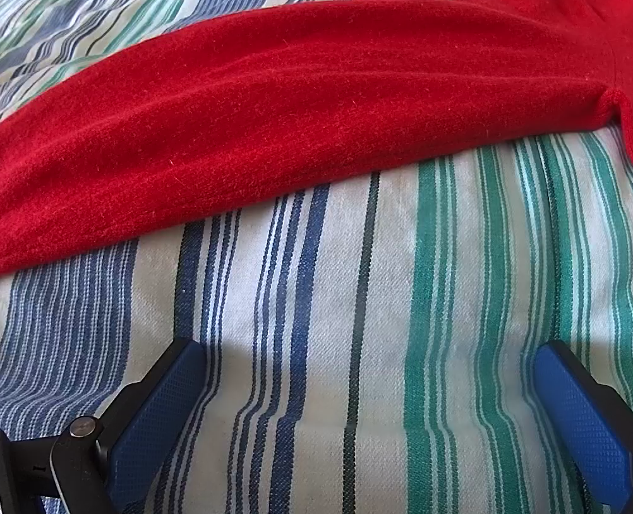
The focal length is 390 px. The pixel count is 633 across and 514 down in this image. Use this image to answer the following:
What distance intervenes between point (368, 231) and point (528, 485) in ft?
0.250

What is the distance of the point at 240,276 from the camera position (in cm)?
10.2

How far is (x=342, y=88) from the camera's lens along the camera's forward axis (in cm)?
12.0

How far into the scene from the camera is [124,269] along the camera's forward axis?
10.5 centimetres

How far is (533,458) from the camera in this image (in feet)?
0.241

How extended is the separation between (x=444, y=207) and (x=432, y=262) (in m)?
0.018

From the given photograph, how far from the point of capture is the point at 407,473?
0.073m

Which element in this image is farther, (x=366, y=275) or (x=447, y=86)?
(x=447, y=86)

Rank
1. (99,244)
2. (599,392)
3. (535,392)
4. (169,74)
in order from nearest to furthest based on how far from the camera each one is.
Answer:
(599,392), (535,392), (99,244), (169,74)

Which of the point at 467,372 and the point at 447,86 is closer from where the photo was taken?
the point at 467,372

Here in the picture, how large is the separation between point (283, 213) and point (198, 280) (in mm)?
30

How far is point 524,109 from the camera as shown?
0.117m

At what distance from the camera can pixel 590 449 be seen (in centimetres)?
6.1

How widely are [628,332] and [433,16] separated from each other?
0.146 meters

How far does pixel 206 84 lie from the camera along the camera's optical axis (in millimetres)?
128

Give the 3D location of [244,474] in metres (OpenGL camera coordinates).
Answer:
(-0.017, -0.048, -0.077)

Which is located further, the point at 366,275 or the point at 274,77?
the point at 274,77

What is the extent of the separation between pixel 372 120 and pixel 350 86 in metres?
0.016

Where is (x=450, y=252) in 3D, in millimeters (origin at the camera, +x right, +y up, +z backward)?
(34, 1, -97)

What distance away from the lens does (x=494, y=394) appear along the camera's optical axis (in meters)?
0.085

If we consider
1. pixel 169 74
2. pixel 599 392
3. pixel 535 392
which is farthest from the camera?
pixel 169 74

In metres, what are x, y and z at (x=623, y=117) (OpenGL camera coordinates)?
(0.124, 0.057, -0.116)

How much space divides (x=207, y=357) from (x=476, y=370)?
6.7 cm
